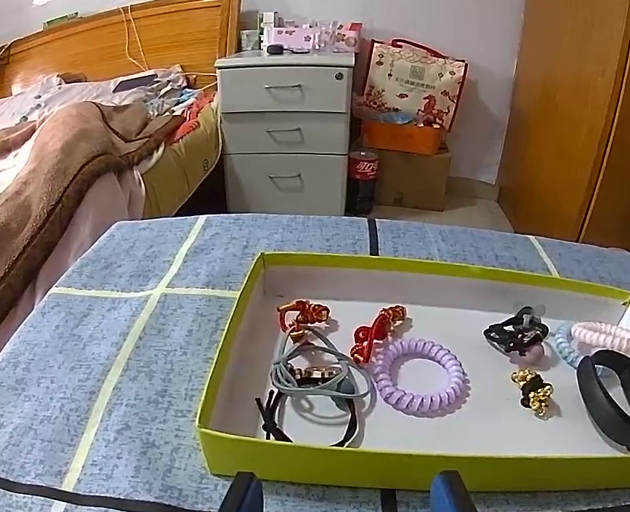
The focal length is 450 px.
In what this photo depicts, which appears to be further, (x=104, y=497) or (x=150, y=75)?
(x=150, y=75)

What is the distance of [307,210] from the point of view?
1.437 meters

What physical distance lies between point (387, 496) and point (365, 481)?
1.5 cm

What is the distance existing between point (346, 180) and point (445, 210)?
1.567 ft

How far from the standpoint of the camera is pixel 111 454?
0.620 feet

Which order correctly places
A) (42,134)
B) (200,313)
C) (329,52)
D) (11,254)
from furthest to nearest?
(329,52) > (42,134) > (11,254) > (200,313)

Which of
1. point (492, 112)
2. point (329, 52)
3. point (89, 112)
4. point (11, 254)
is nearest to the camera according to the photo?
point (11, 254)

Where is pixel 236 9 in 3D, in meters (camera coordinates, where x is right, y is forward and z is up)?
(-0.291, 1.457, 0.928)

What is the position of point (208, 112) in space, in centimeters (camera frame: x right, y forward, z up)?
(-32.3, 130.9, 45.4)

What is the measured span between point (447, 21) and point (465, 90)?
289 millimetres

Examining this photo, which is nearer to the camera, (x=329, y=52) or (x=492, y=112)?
(x=329, y=52)

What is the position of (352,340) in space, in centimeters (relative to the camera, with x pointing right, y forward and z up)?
(2.2, 26.5, -5.1)

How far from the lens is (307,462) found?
167 mm

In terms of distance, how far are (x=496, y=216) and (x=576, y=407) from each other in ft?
5.145

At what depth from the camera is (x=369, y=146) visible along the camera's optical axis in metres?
1.537

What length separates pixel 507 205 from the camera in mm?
1625

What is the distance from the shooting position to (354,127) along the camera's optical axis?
1525 millimetres

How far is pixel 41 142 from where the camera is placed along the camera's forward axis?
0.799 metres

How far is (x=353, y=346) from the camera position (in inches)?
10.25

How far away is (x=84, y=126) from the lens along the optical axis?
0.799 meters

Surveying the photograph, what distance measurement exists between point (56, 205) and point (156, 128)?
599 millimetres

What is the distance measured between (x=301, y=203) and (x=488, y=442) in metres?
1.266
